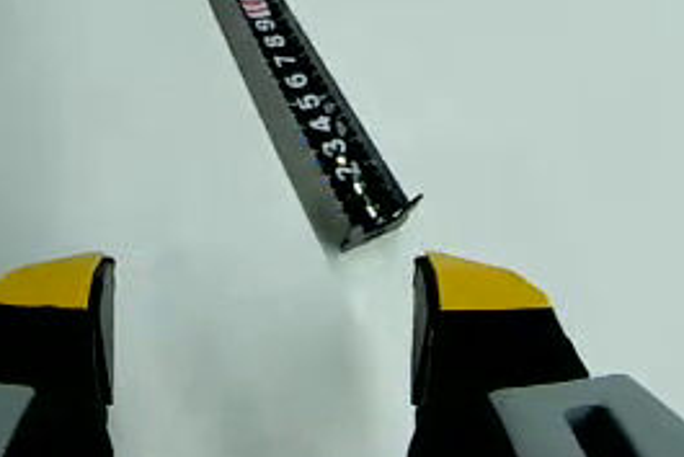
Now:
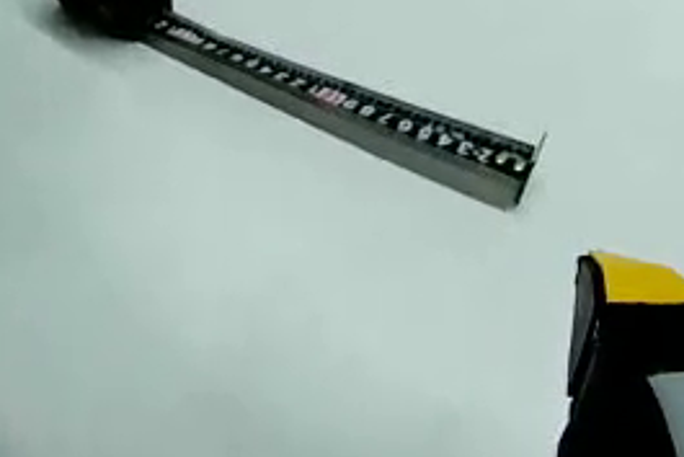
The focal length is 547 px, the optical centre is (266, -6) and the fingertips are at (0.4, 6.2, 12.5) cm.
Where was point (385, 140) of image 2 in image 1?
[268, 85]
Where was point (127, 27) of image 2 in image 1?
out of view
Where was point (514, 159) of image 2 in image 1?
[373, 199]
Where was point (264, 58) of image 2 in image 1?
out of view
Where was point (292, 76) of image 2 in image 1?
out of view
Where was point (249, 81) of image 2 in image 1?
out of view
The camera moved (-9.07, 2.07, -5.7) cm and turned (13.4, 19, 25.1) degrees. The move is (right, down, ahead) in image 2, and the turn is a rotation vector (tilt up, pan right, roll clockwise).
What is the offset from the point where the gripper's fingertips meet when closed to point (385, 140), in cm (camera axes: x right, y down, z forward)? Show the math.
In image 1: (268, 85)
Lens distortion: small
With the camera's turn undone = (268, 85) rotated by (-13.4, -19, -25.1) degrees = (153, 260)
Disparity in x = 153 - 385 = -232 px
Pixels from centre = 153 - 266 = -113 px
Depth = (focal length × move right - pixels from centre × move ahead) / disparity = (547 × (-9.07) - (-113) × (-5.7)) / (-232) = (-4961.29 - 644.1) / (-232) = -5605.39 / (-232) = 24.2 cm
Right of the camera ≈ 5.5 cm
Down from the camera ≈ 6.7 cm
From the fingertips = (right, down, depth) - fingertips = (5.5, 6.7, 24.2) - (0.4, 6.2, 12.5) = (5.1, 0.5, 11.7) cm
If I closed now, would that point be between the fingertips? no
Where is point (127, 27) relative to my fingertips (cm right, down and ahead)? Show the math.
In image 1: out of view, so can't triangulate
Depth ≈ 32.3 cm
Right of the camera ≈ -8.4 cm
Down from the camera ≈ 2.0 cm
From the fingertips = (right, down, depth) - fingertips = (-8.4, 2.0, 32.3) - (0.4, 6.2, 12.5) = (-8.8, -4.2, 19.8) cm
If I closed now, would that point be between the fingertips? no
